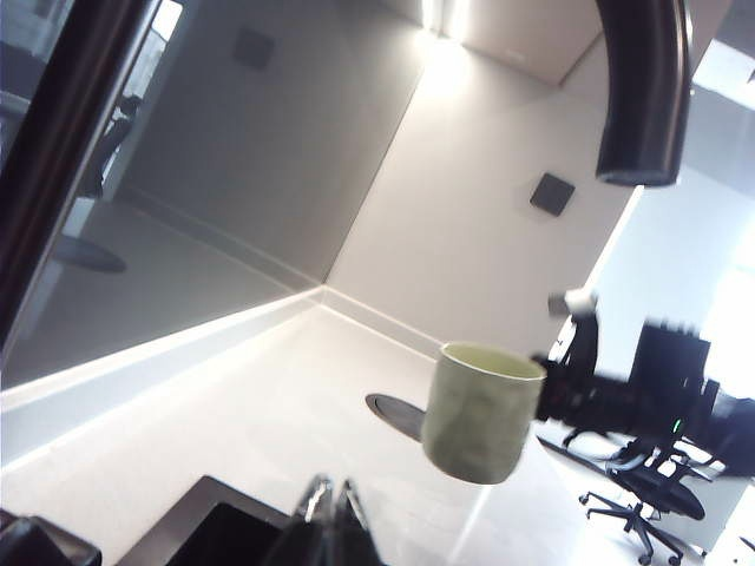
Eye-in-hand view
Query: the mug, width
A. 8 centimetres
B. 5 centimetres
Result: A. 8 centimetres
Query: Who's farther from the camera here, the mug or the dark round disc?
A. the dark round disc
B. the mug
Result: A. the dark round disc
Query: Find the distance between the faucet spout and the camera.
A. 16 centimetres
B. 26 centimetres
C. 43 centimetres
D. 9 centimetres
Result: A. 16 centimetres
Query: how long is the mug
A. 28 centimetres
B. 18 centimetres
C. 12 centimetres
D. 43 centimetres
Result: C. 12 centimetres
